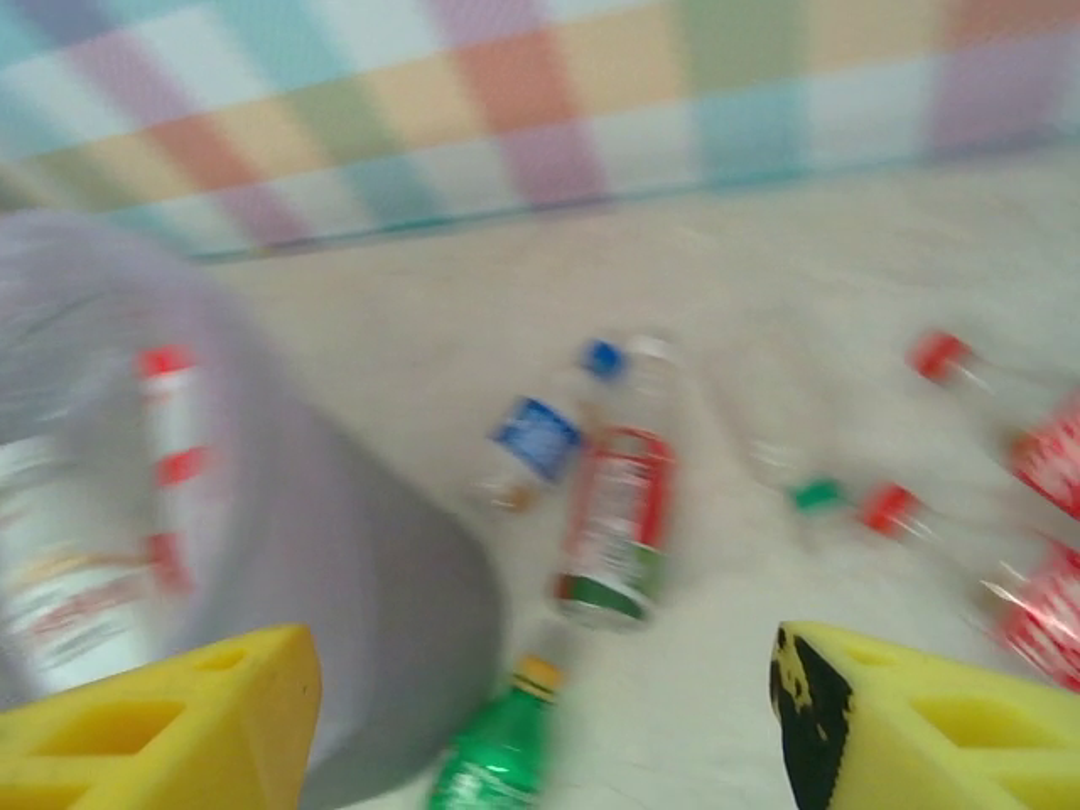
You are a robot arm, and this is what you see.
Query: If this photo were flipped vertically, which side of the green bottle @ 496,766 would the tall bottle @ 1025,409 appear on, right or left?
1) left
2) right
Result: 2) right
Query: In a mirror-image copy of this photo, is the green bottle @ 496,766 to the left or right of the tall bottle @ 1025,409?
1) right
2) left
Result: 1) right
